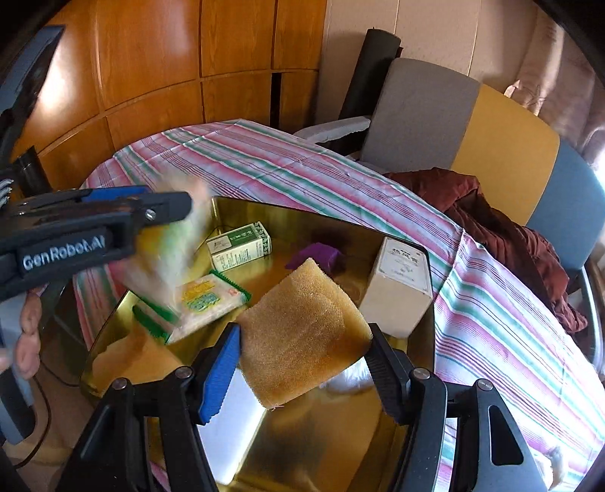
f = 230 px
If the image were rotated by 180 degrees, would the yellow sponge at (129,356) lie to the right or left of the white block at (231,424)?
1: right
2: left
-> 1
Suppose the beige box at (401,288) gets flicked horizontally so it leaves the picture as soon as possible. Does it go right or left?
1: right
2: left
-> 1
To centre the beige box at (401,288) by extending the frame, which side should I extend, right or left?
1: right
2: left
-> 1
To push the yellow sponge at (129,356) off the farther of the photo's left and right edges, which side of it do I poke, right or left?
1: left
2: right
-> 1
